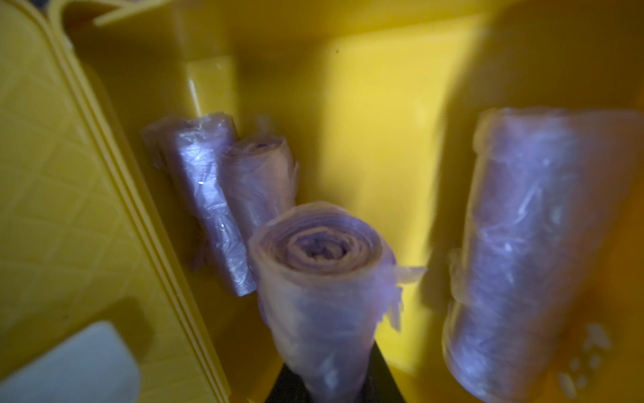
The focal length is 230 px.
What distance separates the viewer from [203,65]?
0.127 metres

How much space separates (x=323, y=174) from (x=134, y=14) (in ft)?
0.288

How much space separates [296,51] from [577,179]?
109mm

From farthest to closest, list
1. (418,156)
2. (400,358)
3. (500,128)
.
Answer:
(400,358), (418,156), (500,128)

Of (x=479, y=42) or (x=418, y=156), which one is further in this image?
(x=418, y=156)

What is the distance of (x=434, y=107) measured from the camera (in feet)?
0.284

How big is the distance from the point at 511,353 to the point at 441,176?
66 mm

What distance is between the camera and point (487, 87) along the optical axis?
0.254 feet

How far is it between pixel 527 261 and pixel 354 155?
2.87 inches

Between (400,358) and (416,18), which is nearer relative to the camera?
(416,18)

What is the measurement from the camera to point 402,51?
8.4 cm

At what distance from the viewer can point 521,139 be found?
61 mm

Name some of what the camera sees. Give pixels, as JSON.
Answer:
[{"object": "lavender-purple roll", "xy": [321, 279]}]

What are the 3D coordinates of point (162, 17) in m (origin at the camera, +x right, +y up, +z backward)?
(-0.057, 0.060, -0.077)

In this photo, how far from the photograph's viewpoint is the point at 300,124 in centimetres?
11.4

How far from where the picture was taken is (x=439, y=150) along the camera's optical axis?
0.300 feet

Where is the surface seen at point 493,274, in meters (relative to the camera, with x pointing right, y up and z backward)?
(0.055, -0.022, -0.077)

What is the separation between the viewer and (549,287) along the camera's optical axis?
71 millimetres
